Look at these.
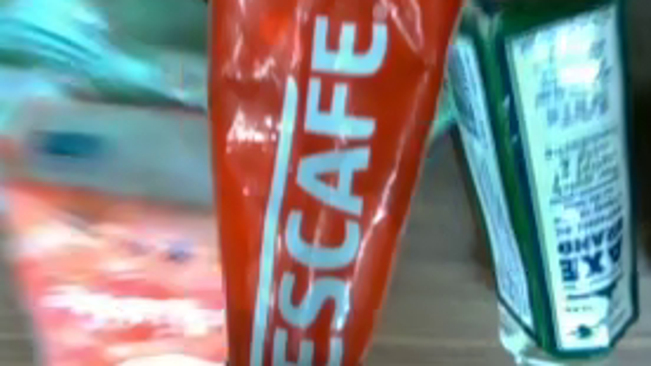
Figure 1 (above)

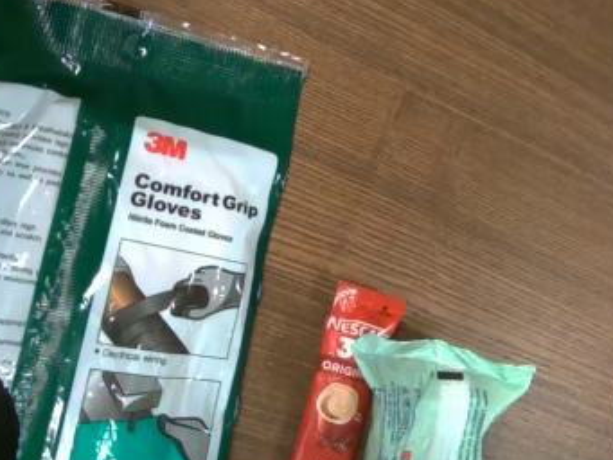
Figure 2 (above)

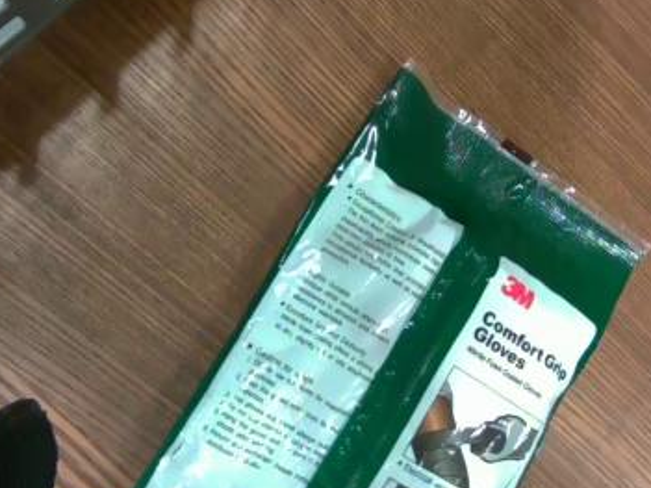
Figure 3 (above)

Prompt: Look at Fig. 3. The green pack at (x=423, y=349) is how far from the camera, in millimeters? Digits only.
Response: 226

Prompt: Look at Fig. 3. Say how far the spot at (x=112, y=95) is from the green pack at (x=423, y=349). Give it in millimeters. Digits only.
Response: 147

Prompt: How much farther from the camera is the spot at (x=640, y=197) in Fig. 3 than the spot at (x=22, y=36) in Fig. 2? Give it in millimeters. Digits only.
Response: 45

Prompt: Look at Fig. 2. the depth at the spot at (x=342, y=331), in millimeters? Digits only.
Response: 248

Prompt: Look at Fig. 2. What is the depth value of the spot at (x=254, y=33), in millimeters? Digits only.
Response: 248

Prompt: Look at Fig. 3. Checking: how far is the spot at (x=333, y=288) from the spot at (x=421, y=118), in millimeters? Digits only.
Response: 77

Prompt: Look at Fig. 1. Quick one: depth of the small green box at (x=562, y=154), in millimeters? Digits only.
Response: 161

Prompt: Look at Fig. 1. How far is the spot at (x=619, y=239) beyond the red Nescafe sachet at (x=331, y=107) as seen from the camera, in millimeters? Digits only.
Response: 114

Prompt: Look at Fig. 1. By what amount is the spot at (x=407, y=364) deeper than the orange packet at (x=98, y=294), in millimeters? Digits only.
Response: 95

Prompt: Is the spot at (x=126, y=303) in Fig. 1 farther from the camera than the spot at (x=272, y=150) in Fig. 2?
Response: no

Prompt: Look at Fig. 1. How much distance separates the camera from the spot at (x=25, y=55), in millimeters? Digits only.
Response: 132

